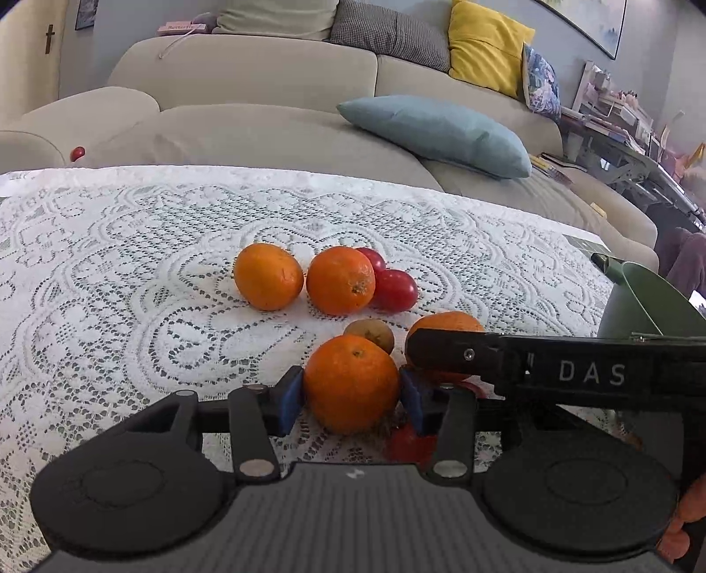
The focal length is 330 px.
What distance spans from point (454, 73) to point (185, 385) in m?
1.383

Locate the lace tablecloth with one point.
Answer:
(133, 265)

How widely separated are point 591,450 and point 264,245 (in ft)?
0.623

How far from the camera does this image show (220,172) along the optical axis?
38.2 centimetres

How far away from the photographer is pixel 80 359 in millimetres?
137

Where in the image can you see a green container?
(640, 309)

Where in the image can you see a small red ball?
[78, 153]

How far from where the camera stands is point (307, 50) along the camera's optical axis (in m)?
0.903

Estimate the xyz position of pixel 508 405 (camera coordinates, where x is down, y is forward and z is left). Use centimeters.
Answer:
(3.4, 8.9, -4.7)

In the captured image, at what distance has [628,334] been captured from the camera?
167 millimetres

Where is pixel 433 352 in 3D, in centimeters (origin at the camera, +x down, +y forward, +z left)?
(2.5, 13.6, -3.3)

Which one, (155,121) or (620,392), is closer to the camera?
(620,392)

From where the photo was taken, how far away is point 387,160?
22.69 inches

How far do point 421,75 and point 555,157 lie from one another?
720mm

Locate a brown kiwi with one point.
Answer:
(371, 335)

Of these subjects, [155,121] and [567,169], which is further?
[567,169]

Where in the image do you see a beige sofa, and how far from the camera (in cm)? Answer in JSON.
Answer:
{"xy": [265, 124], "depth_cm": 59.6}

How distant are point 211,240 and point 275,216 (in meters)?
0.077

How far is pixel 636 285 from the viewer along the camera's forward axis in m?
0.237

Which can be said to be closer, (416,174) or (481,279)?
(481,279)

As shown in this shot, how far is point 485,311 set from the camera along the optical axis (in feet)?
0.846

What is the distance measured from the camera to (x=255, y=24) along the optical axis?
0.833 meters

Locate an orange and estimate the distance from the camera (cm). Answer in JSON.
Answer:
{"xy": [351, 384], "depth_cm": 12.6}
